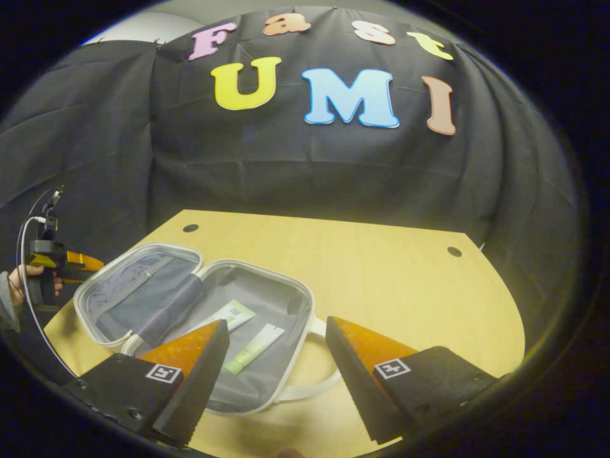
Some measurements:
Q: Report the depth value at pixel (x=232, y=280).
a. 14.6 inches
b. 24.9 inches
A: a
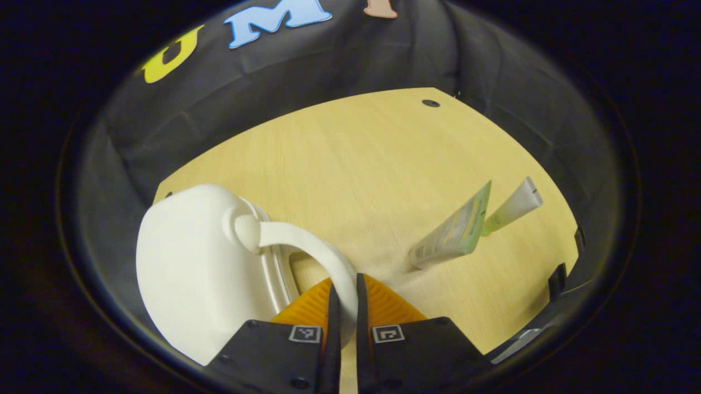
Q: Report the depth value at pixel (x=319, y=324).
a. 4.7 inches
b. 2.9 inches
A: b
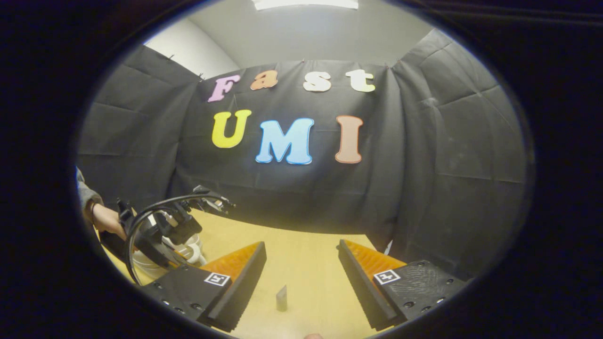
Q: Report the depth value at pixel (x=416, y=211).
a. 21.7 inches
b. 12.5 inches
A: a
